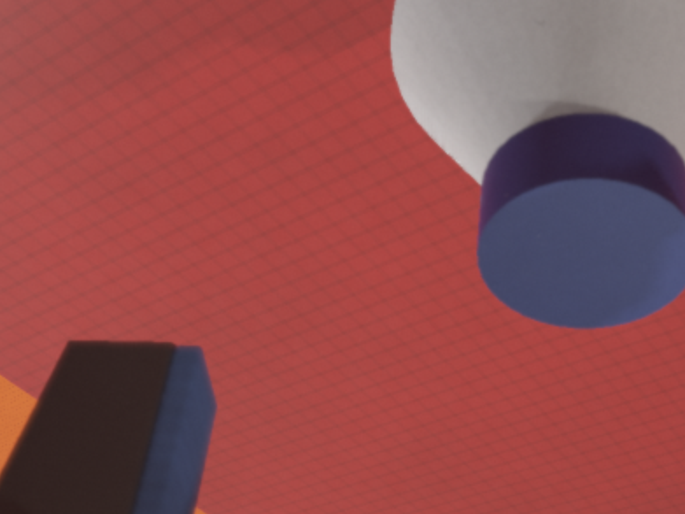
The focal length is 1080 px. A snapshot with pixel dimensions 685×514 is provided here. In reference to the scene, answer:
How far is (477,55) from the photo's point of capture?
15.7 cm

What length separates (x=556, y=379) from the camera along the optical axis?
0.41m

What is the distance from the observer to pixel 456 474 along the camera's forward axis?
470mm

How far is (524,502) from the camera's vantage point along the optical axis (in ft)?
1.58

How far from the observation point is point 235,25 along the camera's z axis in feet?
1.02

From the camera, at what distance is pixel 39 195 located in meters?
0.37

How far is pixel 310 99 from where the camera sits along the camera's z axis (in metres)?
0.33
